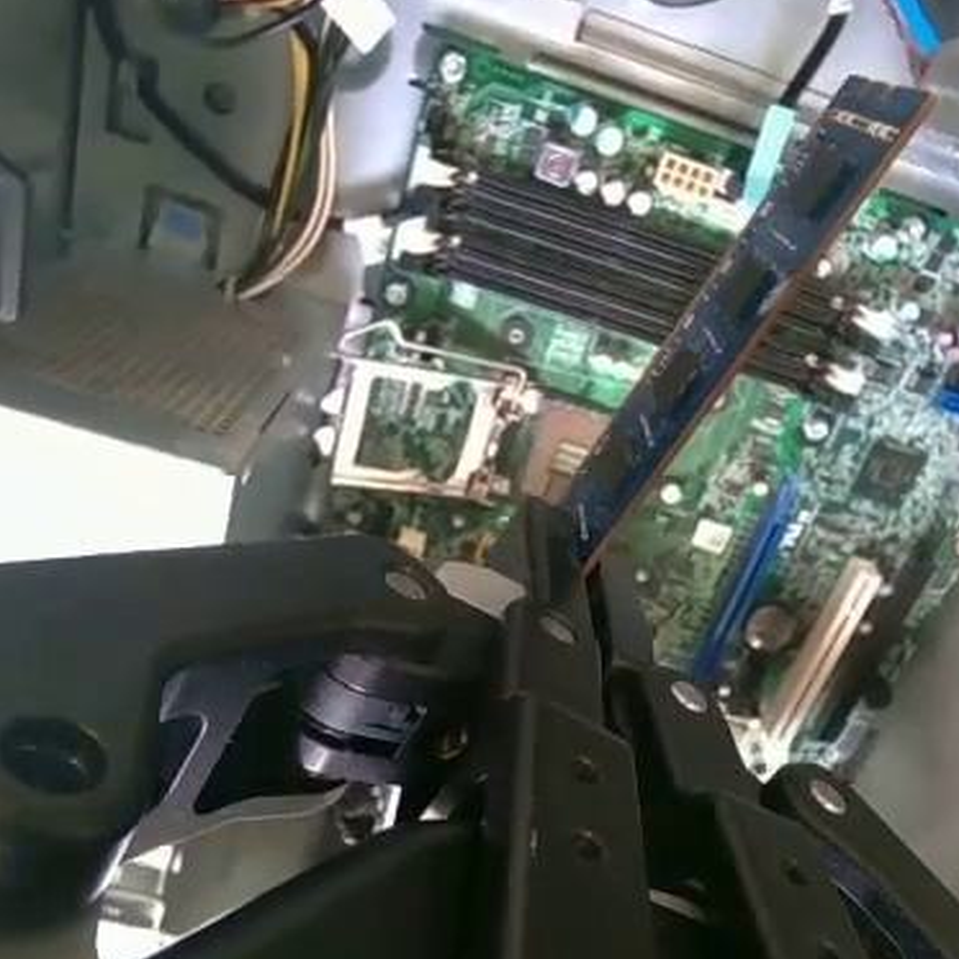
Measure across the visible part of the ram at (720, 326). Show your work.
Actual span ≈ 7.2 cm
Edges: (575, 528), (892, 88)
Span in pixels = √((892 - 575)² + (528 - 88)²) = 542 px
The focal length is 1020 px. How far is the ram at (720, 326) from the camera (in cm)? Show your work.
Depth = focal length · actual span / span in pixels = 1020 · 7.2 / 542 = 13.5 cm
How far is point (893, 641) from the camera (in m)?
0.412
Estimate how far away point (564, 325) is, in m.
0.353
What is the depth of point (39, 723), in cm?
7.2
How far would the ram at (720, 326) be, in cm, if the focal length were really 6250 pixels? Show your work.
Depth = focal length · actual span / span in pixels = 6250 · 7.2 / 542 = 83.0 cm
